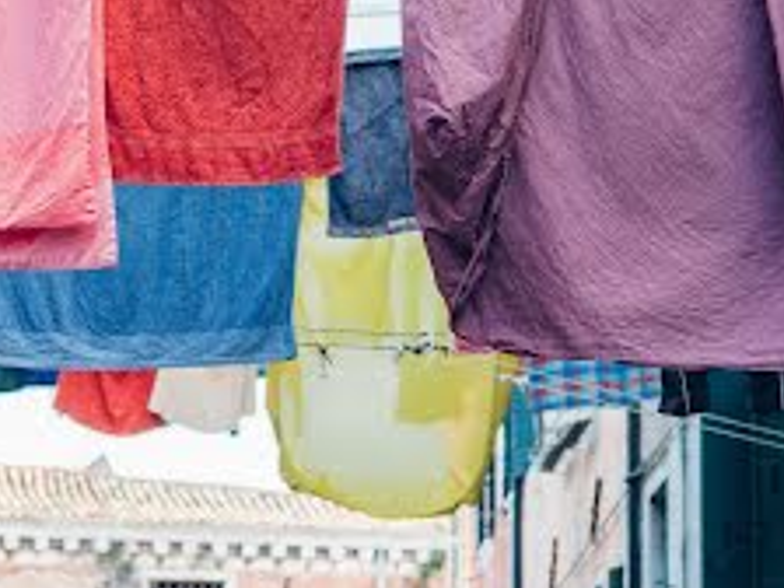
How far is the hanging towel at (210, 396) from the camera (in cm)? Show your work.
Edges: (149, 402), (256, 402)
True size ~ 40.5 cm
Size in pixels = 256 - 149 = 107 px
Focal length ~ 3780 px
Depth = focal length * true size / size in pixels = 3780 * 40.5 / 107 = 1430.7 cm
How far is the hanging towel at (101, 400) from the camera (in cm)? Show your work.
Edges: (53, 403), (151, 403)
True size ~ 35.6 cm
Size in pixels = 151 - 53 = 98 px
Depth = focal length * true size / size in pixels = 3780 * 35.6 / 98 = 1373.1 cm
